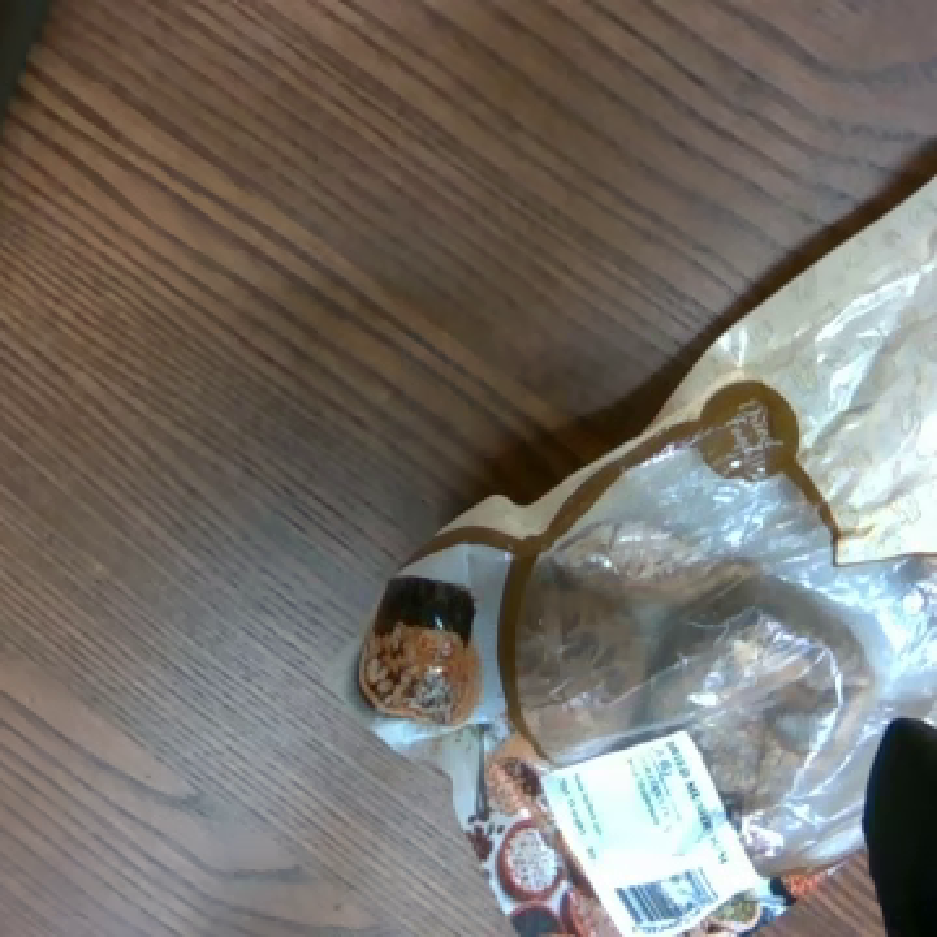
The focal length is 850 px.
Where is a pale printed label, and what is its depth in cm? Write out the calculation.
Position in the image: (651, 841)
Edges: (584, 868), (720, 801)
Apparent span = sqrt((720 - 584)^2 + (868 - 801)^2) = 152 px
Actual span: about 3.8 cm
Depth = focal length * actual span / apparent span = 850 * 3.8 / 152 = 21.2 cm
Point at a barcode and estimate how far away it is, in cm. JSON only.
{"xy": [675, 888], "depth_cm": 20.8}
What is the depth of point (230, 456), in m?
0.24
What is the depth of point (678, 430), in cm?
19.9
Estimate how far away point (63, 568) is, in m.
0.26
